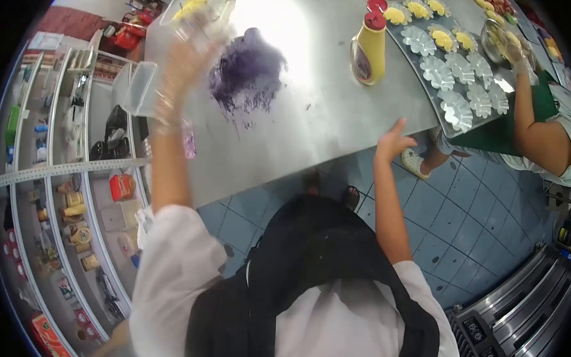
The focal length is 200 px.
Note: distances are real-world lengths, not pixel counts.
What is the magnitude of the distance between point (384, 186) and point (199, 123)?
1.734 ft

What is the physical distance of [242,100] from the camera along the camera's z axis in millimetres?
497

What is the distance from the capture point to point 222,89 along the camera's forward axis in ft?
1.653

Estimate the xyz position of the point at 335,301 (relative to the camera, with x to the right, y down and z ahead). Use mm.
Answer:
(53, 131, 177)

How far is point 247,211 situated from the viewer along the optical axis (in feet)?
4.847

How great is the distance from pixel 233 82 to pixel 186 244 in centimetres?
43.7

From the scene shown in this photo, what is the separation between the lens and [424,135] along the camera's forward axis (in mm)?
1122

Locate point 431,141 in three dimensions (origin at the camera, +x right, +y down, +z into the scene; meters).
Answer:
(1.003, -0.275, 1.072)

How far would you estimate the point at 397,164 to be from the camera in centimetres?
119.2

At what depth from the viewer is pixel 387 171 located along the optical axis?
39.4 centimetres

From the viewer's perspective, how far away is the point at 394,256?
31.9 centimetres

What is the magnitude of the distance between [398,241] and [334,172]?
0.973m

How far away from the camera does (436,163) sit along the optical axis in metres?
0.981

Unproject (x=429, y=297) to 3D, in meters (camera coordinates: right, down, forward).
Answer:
(0.218, 0.178, 0.197)

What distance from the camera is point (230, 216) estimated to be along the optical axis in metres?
1.538

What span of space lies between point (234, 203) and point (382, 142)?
50.79 inches
